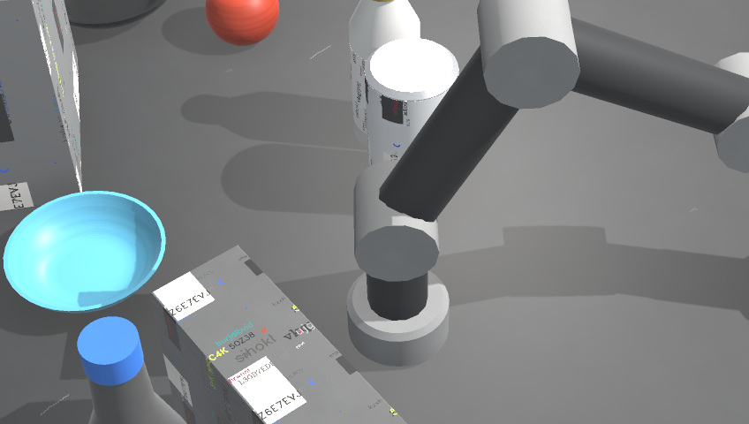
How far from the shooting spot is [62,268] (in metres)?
1.04

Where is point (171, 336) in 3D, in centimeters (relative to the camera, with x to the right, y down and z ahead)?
(-11.9, 7.3, 83.8)

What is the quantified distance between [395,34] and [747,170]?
0.27 metres

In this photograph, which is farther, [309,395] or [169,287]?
[169,287]

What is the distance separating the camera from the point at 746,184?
1.08 meters

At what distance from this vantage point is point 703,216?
3.479 ft

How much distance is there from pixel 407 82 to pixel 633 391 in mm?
259

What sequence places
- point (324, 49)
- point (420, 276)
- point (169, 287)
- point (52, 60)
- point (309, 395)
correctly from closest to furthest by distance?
point (309, 395), point (169, 287), point (420, 276), point (52, 60), point (324, 49)

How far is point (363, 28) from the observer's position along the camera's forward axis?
41.00 inches

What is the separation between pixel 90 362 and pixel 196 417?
19.9cm

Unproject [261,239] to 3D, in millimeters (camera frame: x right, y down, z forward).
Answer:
(-83, 21, 1058)

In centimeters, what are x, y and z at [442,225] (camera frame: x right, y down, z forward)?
(5.1, 1.0, 106.2)

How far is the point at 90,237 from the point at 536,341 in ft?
1.10

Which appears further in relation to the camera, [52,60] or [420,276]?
[52,60]

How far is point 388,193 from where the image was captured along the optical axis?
88.7 centimetres

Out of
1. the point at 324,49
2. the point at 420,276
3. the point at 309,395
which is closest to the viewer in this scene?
the point at 309,395

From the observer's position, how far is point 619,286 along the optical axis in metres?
1.02

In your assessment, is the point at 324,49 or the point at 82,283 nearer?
the point at 82,283

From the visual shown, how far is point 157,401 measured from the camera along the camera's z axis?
2.439ft

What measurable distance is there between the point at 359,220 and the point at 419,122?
0.13 meters

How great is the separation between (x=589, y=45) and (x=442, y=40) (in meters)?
0.41

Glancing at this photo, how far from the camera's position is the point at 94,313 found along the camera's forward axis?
1.01m

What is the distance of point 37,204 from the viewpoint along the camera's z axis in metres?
1.09
